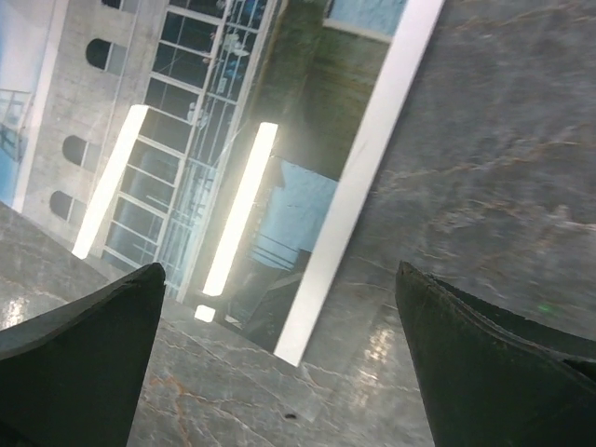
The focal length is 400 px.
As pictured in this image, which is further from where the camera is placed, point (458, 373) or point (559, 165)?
point (559, 165)

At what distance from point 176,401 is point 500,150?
0.729 ft

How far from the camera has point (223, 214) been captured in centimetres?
21.5

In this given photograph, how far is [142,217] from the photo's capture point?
233 millimetres

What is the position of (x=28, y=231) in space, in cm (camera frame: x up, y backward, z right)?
(-0.6, -27.2, -18.9)

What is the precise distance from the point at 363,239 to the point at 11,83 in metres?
0.254

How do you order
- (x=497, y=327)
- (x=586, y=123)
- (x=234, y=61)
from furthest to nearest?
1. (x=234, y=61)
2. (x=586, y=123)
3. (x=497, y=327)

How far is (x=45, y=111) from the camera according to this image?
25.2 centimetres

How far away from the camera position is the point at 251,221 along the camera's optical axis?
0.210m

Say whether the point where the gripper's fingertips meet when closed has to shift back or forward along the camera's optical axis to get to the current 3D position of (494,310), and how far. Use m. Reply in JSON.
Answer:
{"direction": "back", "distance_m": 0.051}

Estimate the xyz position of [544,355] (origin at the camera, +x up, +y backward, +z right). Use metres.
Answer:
(-0.022, -0.068, 0.041)

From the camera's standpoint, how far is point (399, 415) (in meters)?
0.196

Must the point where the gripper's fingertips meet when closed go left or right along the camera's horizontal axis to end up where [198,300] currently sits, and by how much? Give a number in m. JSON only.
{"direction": "left", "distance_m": 0.049}

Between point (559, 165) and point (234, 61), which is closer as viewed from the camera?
point (559, 165)

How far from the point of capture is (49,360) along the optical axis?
0.247 feet

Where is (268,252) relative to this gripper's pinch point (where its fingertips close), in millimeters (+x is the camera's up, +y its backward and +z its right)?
(2, -59, -8)

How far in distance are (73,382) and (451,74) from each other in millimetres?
177

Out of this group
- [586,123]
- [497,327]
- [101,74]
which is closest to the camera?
[497,327]

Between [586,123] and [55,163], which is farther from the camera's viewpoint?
[55,163]

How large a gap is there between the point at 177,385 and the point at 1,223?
17.7 centimetres

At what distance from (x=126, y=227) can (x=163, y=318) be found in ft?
0.194

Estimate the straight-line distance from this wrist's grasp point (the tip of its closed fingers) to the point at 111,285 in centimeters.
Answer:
5.8

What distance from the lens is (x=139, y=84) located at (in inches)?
8.89

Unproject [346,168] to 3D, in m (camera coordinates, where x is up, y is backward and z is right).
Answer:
(0.026, -0.190, 0.023)

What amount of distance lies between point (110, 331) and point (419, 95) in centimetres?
15.5

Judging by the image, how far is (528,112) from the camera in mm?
168

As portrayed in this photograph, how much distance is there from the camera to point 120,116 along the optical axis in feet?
0.762
